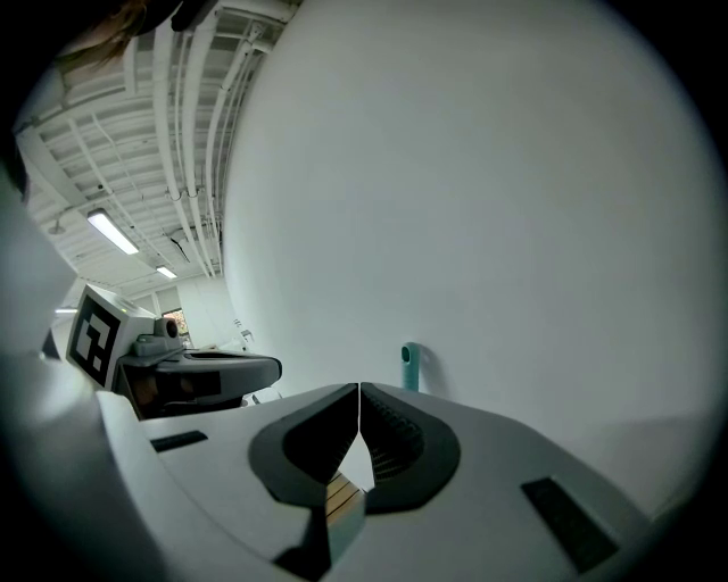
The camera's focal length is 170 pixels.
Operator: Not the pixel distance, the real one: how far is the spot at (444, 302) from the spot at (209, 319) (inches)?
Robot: about 232.3 inches
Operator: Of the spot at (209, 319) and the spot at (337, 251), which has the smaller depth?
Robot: the spot at (337, 251)
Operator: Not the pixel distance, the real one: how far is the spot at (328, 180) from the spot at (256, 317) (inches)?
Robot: about 46.0 inches
